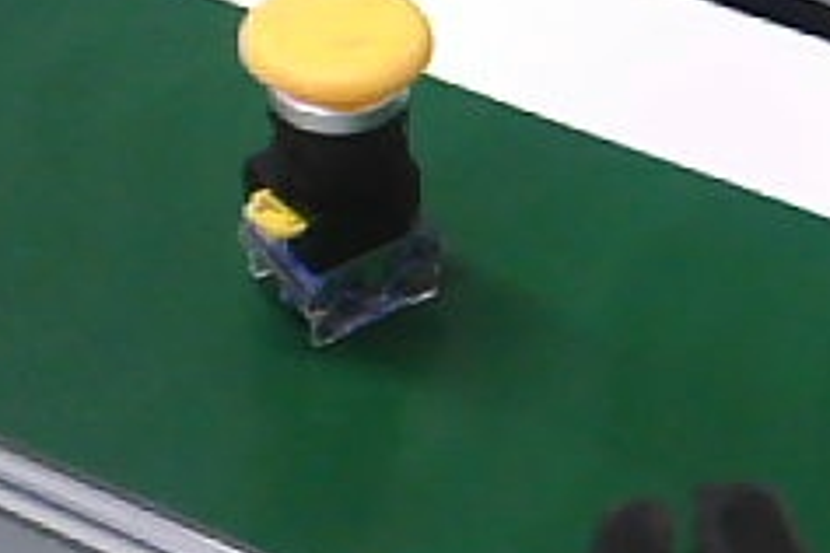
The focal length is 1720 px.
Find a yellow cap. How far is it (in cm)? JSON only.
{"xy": [341, 43], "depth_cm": 34.1}
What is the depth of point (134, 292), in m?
0.379
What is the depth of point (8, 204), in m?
0.394
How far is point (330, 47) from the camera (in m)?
0.340
